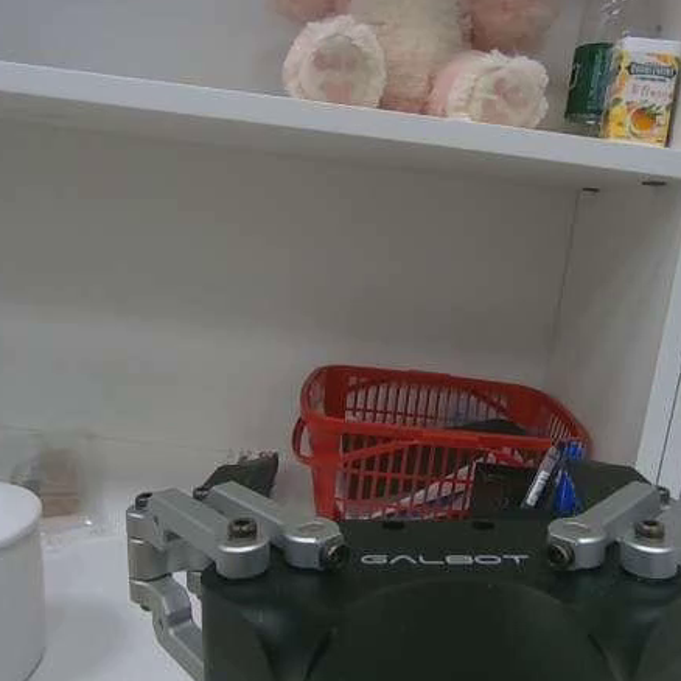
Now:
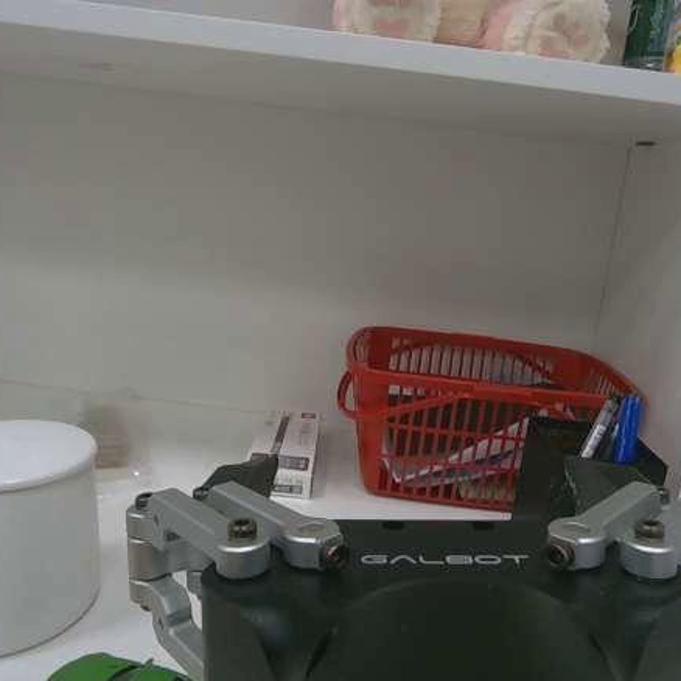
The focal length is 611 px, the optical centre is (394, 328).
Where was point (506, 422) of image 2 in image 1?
[455, 465]
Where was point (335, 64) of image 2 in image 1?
[281, 127]
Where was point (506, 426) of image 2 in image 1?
[455, 470]
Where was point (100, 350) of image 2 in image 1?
[56, 390]
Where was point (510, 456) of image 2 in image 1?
[461, 497]
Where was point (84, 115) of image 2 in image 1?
[40, 157]
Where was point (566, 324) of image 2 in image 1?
[520, 361]
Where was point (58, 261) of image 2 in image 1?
[12, 302]
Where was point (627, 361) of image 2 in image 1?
[575, 400]
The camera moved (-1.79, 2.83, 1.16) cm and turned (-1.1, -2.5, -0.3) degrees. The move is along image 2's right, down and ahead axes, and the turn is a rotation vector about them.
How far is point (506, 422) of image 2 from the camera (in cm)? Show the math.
Same point in image 1: (455, 465)
Lens distortion: small
Corrected for the turn = (455, 465) rotated by (1.1, 2.5, 0.3) degrees = (481, 454)
Disparity in y = 454 − 422 = 32 px
Pixels from centre = 454 − 328 = 126 px
Depth = (focal length × move down − pixels from centre × move ahead) / disparity = (611 × 2.83 − 126 × 1.16) / 32 = (1729.13 − 146.16) / 32 = 1582.97 / 32 = 49.5 cm
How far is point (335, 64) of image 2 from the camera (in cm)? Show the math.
Same point in image 1: (281, 127)
Lens distortion: small
Corrected for the turn = (281, 127) rotated by (1.1, 2.5, 0.3) degrees = (309, 115)
Disparity in y = 115 − 64 = 51 px
Pixels from centre = 115 − 328 = -213 px
Depth = (focal length × move down − pixels from centre × move ahead) / disparity = (611 × 2.83 − (-213) × 1.16) / 51 = (1729.13 − (-247.08)) / 51 = 1976.21 / 51 = 38.7 cm
